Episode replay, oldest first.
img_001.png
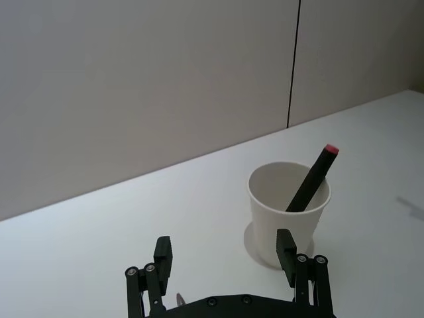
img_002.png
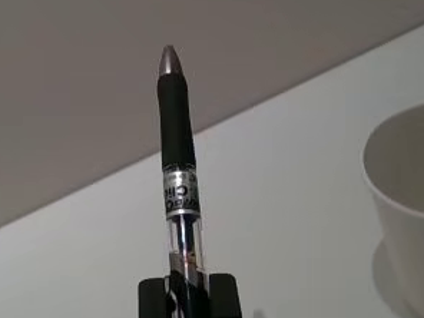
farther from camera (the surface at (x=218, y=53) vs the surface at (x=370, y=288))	The surface at (x=218, y=53).
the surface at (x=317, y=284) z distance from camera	375 mm.
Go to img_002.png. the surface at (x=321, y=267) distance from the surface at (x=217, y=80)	220 mm.
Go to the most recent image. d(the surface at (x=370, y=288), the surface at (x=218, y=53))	253 mm.
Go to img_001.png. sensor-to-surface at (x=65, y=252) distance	343 mm.
